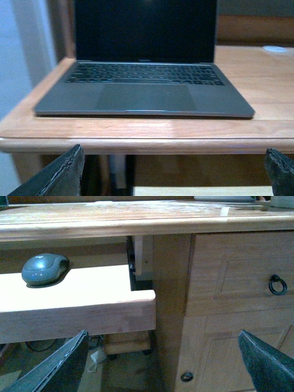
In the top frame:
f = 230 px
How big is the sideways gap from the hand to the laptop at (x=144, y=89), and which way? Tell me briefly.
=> Something like 2.5 centimeters to the left.
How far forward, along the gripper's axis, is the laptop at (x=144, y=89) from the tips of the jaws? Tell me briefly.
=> 25.8 centimeters forward.
